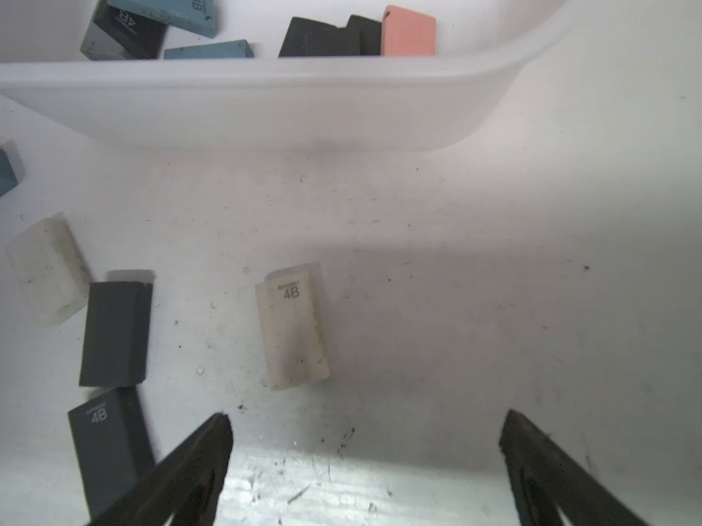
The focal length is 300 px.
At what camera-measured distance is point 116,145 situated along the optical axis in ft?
0.54

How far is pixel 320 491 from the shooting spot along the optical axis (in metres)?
0.13

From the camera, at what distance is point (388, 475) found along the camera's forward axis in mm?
127

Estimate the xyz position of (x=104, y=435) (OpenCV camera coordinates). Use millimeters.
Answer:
(-107, 70, 134)

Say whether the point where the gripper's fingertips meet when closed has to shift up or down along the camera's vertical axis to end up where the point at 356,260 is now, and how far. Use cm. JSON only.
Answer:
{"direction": "up", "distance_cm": 5.1}

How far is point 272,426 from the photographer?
13.6cm

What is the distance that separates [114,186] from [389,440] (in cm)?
18.5

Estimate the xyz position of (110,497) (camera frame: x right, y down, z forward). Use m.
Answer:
(-0.101, 0.092, 0.130)

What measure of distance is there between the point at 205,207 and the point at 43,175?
3.88 inches

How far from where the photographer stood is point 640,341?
0.12m

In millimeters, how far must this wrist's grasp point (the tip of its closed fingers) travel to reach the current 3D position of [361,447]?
43

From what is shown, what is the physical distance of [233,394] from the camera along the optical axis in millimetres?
140

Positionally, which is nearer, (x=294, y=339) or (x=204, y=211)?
(x=294, y=339)

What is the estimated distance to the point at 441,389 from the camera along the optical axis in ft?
0.42

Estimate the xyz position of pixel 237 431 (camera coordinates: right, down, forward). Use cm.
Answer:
(-5.1, 7.1, 13.8)

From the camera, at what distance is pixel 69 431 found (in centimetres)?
14.8

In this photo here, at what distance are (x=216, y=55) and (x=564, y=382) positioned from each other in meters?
0.22

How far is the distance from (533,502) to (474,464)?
47 millimetres

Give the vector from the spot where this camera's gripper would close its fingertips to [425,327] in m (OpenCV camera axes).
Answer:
(0.029, -0.022, 0.038)

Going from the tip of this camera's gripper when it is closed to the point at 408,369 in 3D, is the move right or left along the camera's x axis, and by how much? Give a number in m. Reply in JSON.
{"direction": "right", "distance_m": 0.021}

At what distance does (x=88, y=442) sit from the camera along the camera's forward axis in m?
0.13

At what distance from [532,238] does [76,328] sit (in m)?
0.23

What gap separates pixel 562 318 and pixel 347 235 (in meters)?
0.10

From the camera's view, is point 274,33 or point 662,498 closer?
point 662,498

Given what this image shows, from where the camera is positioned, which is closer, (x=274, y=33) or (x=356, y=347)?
(x=356, y=347)
